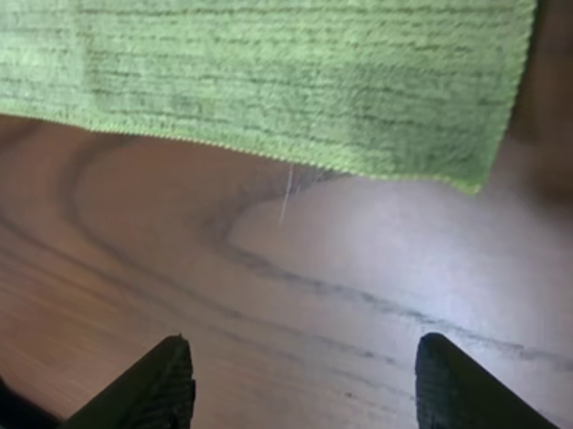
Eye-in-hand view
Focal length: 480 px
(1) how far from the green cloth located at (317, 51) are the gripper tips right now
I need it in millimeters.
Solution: 85 millimeters
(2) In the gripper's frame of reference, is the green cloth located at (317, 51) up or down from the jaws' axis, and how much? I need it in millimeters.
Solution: 53 millimeters up
